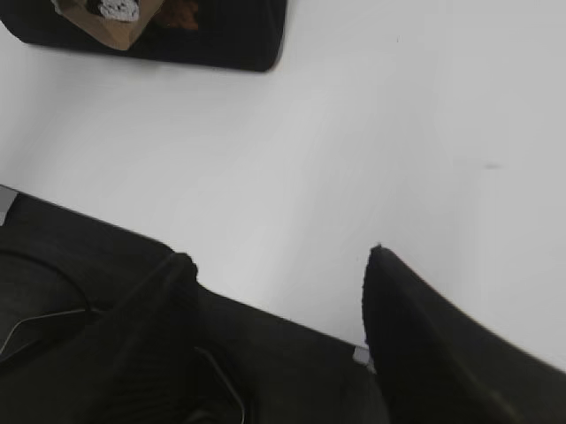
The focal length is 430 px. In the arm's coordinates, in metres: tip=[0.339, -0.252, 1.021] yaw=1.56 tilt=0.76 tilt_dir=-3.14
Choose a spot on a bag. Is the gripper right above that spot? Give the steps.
Bag: pixel (117, 34)
Spot straight below the gripper: (279, 326)
Error right in the image ≈ -0.137 m
Error up in the image ≈ 0.238 m
Image right, in the arm's axes = (cos(yaw), sin(yaw)) = (cos(1.56), sin(1.56)) = (0.011, 1.000)
Image up, in the arm's axes = (-sin(yaw), cos(yaw)) = (-1.000, 0.011)
Move = error right * image right + error up * image up = -0.137 * (0.011, 1.000) + 0.238 * (-1.000, 0.011) = (-0.240, -0.134) m
New position = tip + move = (0.339, -0.252) + (-0.240, -0.134) = (0.099, -0.386) m
Distance to move = sqrt((-0.240)^2 + (-0.134)^2) = 0.275 m
Lined up (within 0.02 m)? 0.275 >= 0.02, so no
